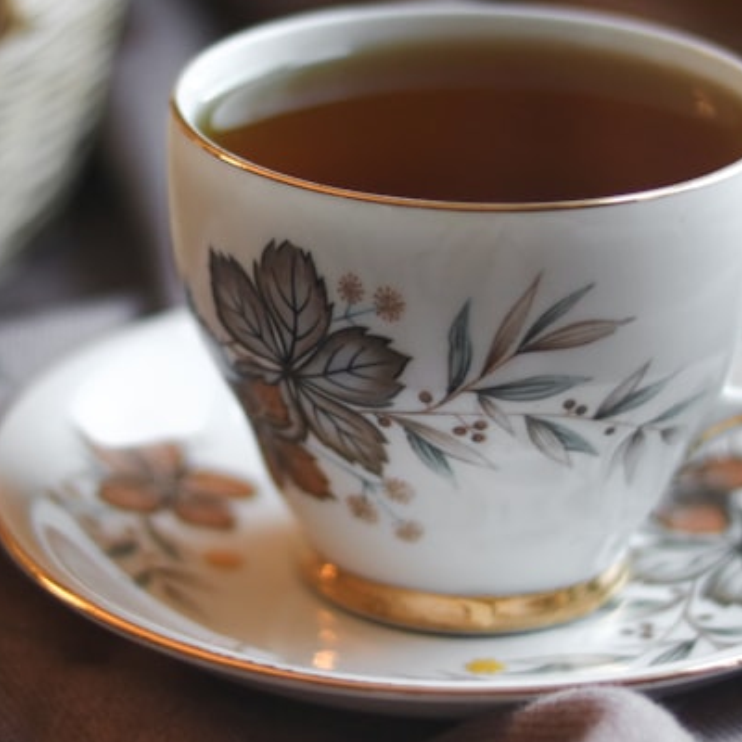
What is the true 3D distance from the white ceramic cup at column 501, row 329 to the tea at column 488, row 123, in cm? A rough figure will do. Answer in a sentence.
That's roughly 6cm.
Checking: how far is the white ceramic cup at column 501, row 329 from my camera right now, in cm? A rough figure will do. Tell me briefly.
Somewhere near 40cm.
